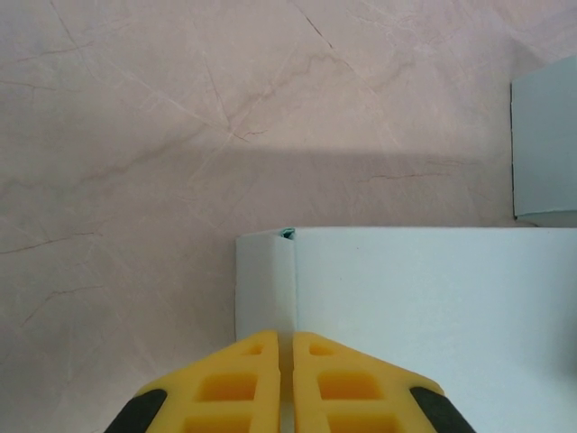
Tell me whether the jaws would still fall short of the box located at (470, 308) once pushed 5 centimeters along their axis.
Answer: no
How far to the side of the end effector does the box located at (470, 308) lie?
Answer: Relative to the jaws, the side-to-side position of the box located at (470, 308) is 0.067 meters to the right.
